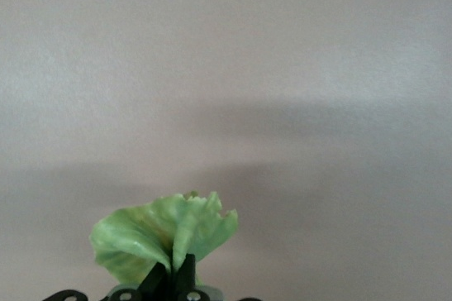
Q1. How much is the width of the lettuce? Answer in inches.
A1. To fit around the lettuce, the fingers should spread 1.3 inches.

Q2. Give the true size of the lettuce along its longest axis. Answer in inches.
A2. Physically, the lettuce is about 2.7 inches in length.

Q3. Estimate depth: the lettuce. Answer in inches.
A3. The lettuce has a depth from the camera of 5.7 inches.

